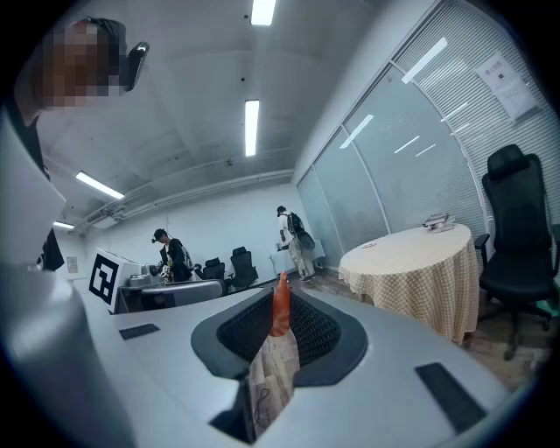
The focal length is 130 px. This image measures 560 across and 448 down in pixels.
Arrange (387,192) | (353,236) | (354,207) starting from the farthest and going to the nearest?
(353,236), (354,207), (387,192)

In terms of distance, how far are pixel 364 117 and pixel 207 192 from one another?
11.261 ft

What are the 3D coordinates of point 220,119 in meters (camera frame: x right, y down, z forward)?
(-1.288, -2.211, 2.211)

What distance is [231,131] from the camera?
2597mm

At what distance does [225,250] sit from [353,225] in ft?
9.624

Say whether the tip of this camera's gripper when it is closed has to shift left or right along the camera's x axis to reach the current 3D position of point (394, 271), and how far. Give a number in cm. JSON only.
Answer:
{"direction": "right", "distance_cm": 54.1}

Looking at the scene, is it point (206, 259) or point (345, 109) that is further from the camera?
point (206, 259)

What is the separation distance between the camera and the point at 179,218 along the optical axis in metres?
3.127

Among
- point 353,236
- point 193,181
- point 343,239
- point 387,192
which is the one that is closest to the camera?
point 387,192

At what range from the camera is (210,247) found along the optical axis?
314.0 centimetres

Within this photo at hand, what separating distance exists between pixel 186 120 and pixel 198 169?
4.339 feet

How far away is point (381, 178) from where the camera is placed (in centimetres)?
134.8

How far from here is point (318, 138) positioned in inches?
86.07

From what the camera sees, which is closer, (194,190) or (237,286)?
(237,286)

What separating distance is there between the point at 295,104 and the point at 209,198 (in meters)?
3.142

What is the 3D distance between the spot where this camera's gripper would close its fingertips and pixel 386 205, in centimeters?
185.1

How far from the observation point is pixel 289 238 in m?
2.883

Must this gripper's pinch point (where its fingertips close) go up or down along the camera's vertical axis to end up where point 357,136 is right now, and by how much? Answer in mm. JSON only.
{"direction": "up", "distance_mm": 1233}

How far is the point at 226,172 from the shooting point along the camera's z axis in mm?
3421

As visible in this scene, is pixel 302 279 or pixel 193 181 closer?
pixel 302 279

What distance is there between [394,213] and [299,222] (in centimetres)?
179.5

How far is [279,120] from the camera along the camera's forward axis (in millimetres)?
2566

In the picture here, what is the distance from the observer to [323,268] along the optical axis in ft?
10.606

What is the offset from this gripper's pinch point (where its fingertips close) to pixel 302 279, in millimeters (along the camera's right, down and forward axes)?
(462, 1146, 2631)

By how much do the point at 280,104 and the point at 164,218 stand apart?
4084 millimetres

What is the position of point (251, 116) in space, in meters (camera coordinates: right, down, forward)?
(-0.436, -1.578, 1.605)

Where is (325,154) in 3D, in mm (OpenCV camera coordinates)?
(803, -1262, 2162)
